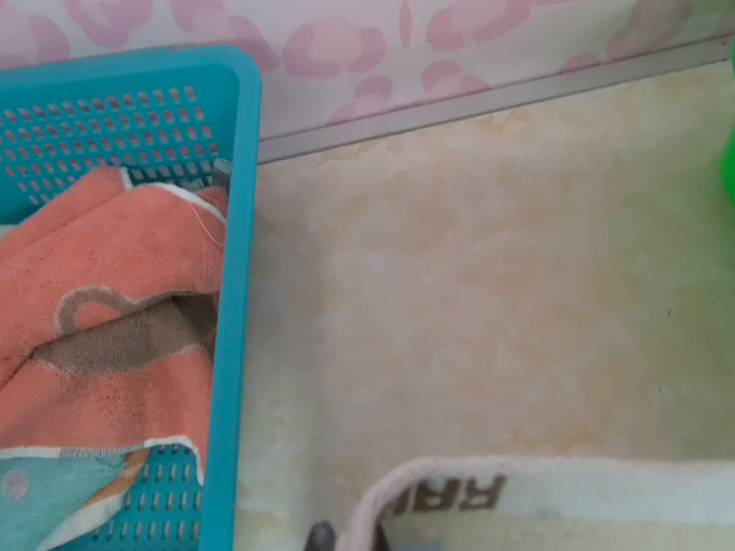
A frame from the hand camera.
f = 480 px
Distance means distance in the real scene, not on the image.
1. Distance, the spot at pixel (545, 309) to the spot at pixel (659, 326)?
66 millimeters.
2. Distance, the spot at pixel (477, 255) to the spot at pixel (408, 26)?
161 millimeters.
3. Distance, the spot at pixel (30, 105) to the spot at pixel (94, 208)?
78 millimeters.
4. what is distance of the spot at pixel (30, 105) to the camera
303 millimeters.
5. the depth at the spot at pixel (659, 326)?
301 millimeters.
6. If I'm looking through this camera, how far away is the spot at pixel (477, 255)?
332 millimeters.
7. What's the depth of the spot at pixel (94, 208) in this frame?
299 millimeters.
